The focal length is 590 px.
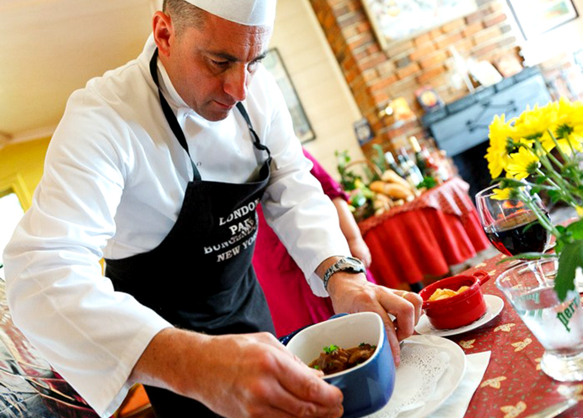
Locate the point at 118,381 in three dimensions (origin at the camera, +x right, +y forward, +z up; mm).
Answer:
(-234, 797, -234)

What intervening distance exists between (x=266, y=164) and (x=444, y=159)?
355cm

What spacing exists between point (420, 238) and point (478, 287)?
2.50 m

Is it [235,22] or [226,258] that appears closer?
[235,22]

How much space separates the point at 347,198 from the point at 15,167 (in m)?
5.64

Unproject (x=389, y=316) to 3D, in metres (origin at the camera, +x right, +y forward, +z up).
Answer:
(0.16, 0.93, -0.17)

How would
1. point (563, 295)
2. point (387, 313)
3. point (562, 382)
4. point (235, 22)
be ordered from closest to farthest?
1. point (563, 295)
2. point (562, 382)
3. point (387, 313)
4. point (235, 22)

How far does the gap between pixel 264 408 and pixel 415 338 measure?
0.38 metres

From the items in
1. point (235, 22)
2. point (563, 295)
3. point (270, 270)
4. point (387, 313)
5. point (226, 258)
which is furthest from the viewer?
point (270, 270)

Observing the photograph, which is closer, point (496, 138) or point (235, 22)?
point (496, 138)

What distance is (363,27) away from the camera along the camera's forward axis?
5.14m

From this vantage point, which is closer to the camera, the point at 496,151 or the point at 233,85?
the point at 496,151

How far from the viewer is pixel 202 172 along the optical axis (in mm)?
1319

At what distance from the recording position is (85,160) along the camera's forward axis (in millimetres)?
1020

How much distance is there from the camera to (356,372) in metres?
0.66

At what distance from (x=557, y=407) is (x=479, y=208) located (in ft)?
1.29

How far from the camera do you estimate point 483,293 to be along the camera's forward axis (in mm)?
1117

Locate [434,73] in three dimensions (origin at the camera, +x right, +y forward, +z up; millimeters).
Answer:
(1245, 5113, 1181)

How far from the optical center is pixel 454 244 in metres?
3.41

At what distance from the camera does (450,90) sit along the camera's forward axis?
511 centimetres

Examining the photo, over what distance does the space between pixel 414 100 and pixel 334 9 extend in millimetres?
1064

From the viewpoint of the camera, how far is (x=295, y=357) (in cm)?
67

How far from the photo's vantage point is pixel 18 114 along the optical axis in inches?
263
